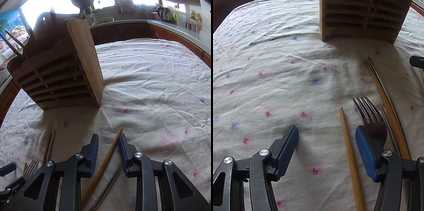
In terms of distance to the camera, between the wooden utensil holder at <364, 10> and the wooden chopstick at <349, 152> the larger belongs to the wooden utensil holder.
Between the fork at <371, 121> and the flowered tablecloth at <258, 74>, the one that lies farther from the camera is the flowered tablecloth.
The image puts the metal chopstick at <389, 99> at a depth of 14 centimetres.
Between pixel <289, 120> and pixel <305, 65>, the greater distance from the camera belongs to pixel <305, 65>.
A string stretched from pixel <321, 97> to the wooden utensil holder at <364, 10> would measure 14 centimetres.
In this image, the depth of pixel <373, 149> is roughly 8 centimetres.
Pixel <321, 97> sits 14 centimetres from the camera.
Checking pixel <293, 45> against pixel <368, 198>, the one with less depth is pixel <368, 198>.
